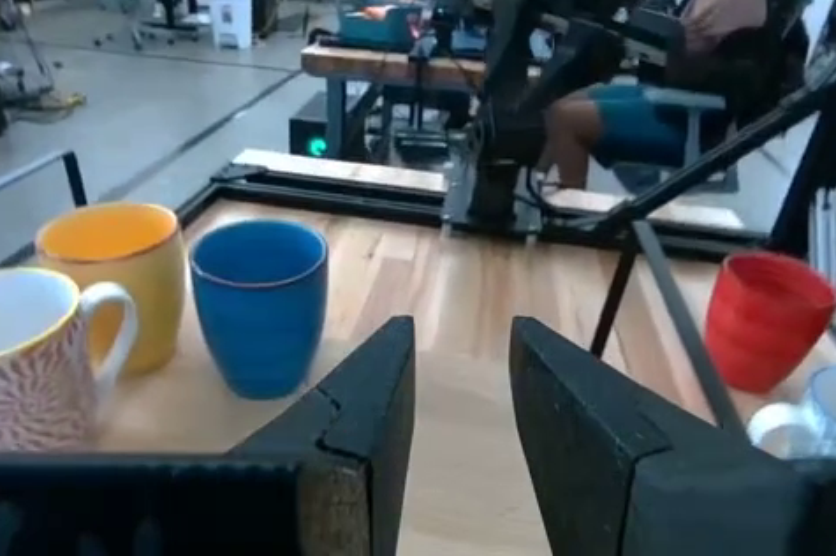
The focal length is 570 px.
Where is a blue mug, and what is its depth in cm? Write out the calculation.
Position in the image: (259, 257)
Edges: (258, 220), (258, 398)
Apparent size = 398 - 220 = 178 px
Actual size ≈ 12.3 cm
Distance = focal length × actual size / apparent size = 570 × 12.3 / 178 = 39.4 cm
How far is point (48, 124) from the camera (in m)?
3.328
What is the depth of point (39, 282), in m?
0.320
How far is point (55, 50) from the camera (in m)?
4.732
